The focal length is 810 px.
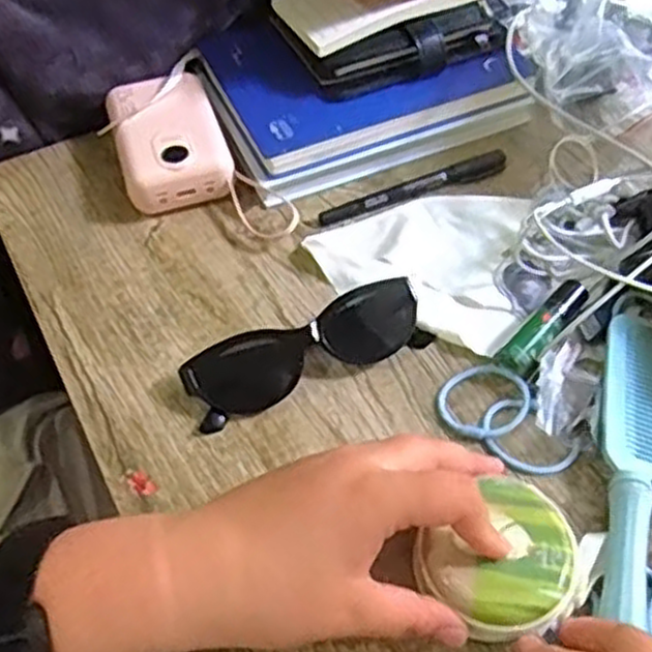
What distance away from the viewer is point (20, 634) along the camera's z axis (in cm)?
31.3

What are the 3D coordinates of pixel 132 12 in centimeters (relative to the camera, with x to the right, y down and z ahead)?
(-12.8, -20.8, 54.6)

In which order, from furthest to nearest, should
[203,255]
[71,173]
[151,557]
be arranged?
[71,173] → [203,255] → [151,557]

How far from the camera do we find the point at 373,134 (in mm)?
544

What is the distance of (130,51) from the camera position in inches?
22.09

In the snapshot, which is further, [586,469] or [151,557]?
[586,469]

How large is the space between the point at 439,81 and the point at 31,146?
290 mm

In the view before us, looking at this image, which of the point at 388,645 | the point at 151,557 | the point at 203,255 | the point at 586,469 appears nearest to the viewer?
the point at 151,557

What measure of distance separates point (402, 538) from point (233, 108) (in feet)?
1.060

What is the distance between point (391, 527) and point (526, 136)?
359 millimetres

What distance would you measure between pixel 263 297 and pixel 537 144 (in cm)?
24.0

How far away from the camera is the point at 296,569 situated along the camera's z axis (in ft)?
1.048

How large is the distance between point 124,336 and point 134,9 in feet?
0.738

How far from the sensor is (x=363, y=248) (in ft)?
1.669

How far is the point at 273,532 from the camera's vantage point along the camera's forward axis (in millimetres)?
325

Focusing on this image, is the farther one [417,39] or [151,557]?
[417,39]

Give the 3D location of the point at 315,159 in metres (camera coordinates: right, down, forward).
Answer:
(-0.007, -0.110, 0.537)

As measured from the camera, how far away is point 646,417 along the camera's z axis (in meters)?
0.424

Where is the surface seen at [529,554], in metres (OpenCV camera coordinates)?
(0.092, 0.103, 0.360)

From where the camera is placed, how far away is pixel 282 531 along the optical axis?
325 millimetres

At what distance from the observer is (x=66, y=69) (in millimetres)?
548

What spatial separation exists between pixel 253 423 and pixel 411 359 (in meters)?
0.097

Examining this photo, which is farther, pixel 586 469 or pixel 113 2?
pixel 113 2
